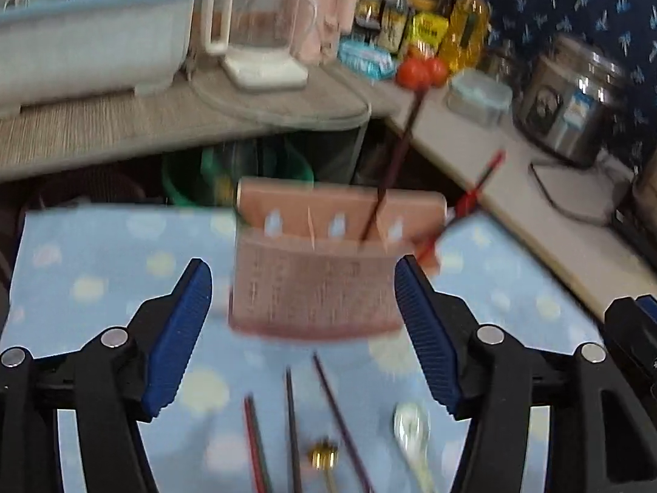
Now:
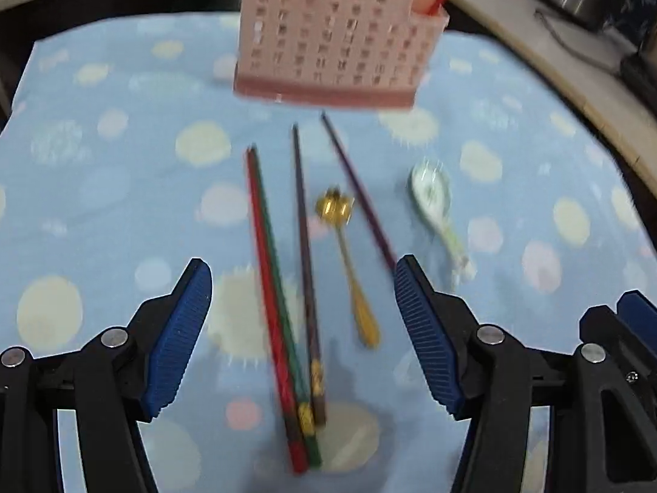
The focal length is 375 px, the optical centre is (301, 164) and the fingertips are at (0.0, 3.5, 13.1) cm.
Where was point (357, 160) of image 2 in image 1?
[344, 401]
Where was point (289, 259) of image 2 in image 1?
out of view
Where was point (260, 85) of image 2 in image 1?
[255, 326]
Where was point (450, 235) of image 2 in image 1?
[423, 471]
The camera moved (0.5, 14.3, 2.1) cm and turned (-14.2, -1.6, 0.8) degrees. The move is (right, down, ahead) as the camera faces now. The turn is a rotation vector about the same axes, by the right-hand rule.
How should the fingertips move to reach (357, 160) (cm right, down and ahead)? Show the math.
In image 1: (344, 401)
Lens distortion: too large to triangulate
Estimated depth ≈ 31.6 cm
Right of the camera = (x − centre x) × depth ÷ focal length = (357 − 301) × 31.6 ÷ 375 = 4.7 cm
Down from the camera = (y − centre y) × depth ÷ focal length = (160 − 164) × 31.6 ÷ 375 = -0.3 cm
From the fingertips = (right, down, depth) − fingertips = (4.7, -0.3, 31.6) − (0.0, 3.5, 13.1) = (4.7, -3.8, 18.5) cm
If I closed now, would that point be between the fingertips? no
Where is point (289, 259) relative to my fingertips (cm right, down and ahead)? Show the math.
In image 1: out of view, so can't triangulate
Estimated depth ≈ 24.8 cm
Right of the camera = (x − centre x) × depth ÷ focal length = (289 − 301) × 24.8 ÷ 375 = -0.8 cm
Down from the camera = (y − centre y) × depth ÷ focal length = (259 − 164) × 24.8 ÷ 375 = 6.3 cm
From the fingertips = (right, down, depth) − fingertips = (-0.8, 6.3, 24.8) − (0.0, 3.5, 13.1) = (-0.8, 2.8, 11.7) cm
If I closed now, would that point be between the fingertips? no
